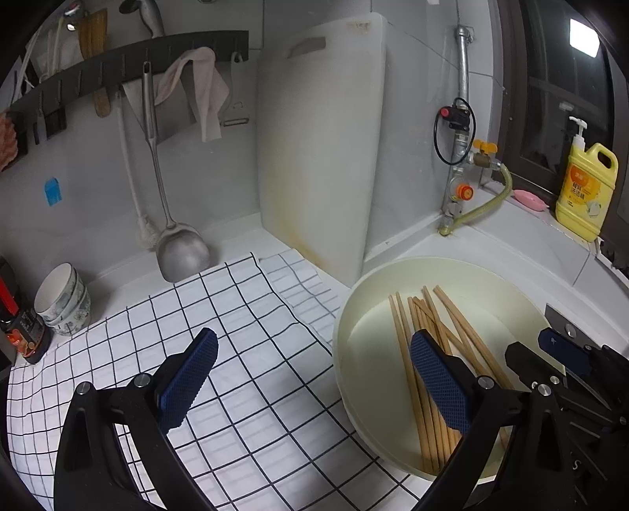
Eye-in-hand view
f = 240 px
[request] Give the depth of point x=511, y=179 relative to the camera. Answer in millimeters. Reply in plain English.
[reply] 333 millimeters from the camera.
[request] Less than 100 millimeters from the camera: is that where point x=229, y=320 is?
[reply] No
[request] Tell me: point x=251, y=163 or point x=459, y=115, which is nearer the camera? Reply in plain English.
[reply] It looks like point x=459, y=115 is nearer.
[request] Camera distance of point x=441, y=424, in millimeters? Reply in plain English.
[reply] Point x=441, y=424 sits about 175 millimeters away.
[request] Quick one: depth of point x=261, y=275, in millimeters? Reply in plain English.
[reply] Looks like 382 millimeters.
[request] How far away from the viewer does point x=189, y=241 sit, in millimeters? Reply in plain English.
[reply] 363 millimeters from the camera.
